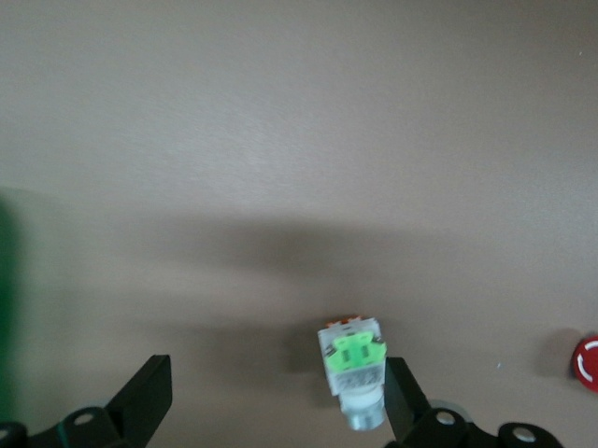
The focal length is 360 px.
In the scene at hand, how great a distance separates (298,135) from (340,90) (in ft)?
0.125

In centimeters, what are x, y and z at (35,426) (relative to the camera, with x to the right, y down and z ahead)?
(-17.6, 13.1, 23.8)

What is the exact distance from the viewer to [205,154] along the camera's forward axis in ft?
0.728

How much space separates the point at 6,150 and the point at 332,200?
7.77 inches

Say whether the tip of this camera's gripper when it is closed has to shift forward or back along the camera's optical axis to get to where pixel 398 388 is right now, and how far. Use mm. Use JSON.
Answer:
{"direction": "back", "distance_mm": 37}

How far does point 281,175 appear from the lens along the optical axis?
0.227 meters

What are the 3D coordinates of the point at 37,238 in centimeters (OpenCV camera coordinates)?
(-16.2, 0.6, 22.1)

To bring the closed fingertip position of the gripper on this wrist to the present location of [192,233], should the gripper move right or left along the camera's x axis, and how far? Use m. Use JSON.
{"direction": "left", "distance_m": 0.059}

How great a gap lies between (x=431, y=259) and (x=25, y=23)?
0.281 m

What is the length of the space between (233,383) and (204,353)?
1.14 inches

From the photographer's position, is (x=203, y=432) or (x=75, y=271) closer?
(x=75, y=271)

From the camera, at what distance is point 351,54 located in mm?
221

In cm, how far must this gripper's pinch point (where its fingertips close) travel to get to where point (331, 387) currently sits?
9.2

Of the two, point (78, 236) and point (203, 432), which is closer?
point (78, 236)

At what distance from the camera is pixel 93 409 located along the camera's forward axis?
10.8 centimetres

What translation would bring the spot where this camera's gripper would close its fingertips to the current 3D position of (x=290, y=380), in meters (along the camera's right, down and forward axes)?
(0.002, 0.042, 0.082)

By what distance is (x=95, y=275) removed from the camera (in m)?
0.226

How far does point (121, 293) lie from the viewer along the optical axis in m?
0.229

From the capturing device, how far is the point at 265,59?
0.712ft

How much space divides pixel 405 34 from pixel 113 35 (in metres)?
0.174

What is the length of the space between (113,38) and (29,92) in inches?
2.30

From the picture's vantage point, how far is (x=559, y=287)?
0.253m

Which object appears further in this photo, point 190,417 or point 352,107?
point 190,417

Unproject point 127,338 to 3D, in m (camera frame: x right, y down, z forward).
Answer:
(-0.113, 0.072, 0.234)

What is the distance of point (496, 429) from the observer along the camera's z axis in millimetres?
264
